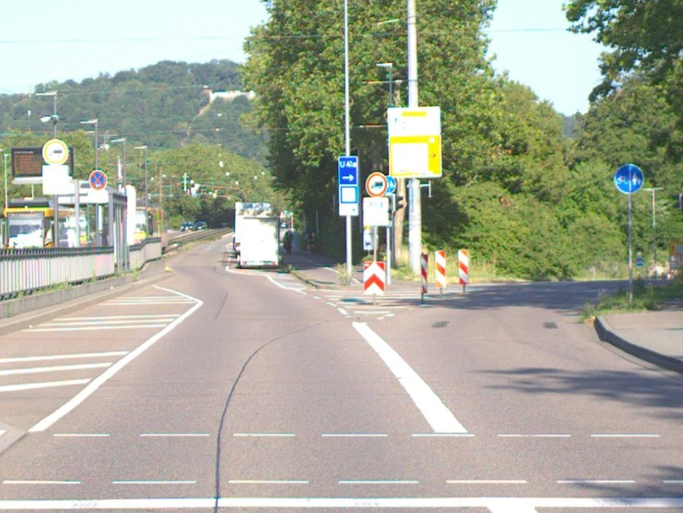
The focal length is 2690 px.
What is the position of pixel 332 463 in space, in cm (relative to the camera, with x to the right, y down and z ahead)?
(-6, 141, 1843)

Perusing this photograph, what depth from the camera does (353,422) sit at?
22217 mm

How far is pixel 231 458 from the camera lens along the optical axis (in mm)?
18796

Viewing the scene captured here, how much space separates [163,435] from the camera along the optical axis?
20.9 metres

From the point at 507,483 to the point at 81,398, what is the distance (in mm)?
9582

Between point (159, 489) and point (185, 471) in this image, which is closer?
point (159, 489)

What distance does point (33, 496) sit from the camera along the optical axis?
1609 centimetres

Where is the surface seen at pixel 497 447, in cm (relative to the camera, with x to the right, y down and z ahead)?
(116, 140, 1990)

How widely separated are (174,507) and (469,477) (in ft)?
8.70

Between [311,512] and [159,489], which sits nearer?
[311,512]

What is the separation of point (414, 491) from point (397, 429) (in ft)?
17.1

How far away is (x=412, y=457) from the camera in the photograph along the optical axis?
18826mm

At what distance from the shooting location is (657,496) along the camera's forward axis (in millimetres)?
16254

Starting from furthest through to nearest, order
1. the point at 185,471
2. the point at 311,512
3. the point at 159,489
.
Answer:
the point at 185,471 → the point at 159,489 → the point at 311,512

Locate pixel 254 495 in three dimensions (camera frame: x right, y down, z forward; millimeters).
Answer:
(-523, 1421, 16155)

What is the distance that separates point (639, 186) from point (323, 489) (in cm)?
3935

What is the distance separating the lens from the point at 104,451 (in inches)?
765

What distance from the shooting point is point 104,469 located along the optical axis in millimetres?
18003

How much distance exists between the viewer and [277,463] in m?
18.4

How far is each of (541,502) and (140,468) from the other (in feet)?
11.2

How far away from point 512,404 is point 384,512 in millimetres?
9781

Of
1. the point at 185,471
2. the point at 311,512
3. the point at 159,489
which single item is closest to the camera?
the point at 311,512
